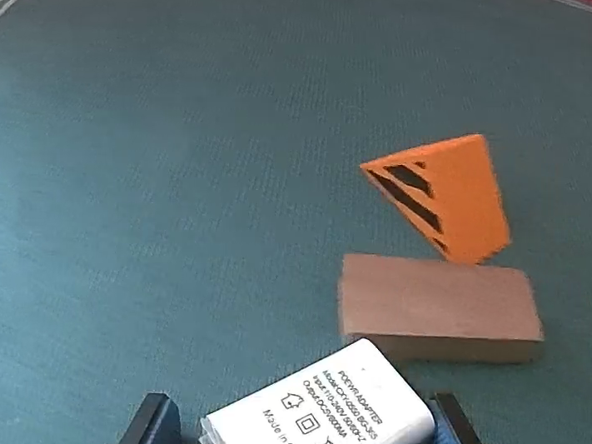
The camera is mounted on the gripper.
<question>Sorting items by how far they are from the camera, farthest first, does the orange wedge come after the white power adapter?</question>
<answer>no</answer>
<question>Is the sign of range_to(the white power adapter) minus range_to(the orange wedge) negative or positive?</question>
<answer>negative</answer>
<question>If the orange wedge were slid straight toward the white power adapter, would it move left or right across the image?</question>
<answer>left</answer>
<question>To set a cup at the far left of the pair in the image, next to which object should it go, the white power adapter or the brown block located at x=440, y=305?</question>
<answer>the white power adapter</answer>
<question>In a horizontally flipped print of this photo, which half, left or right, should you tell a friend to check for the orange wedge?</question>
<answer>left</answer>
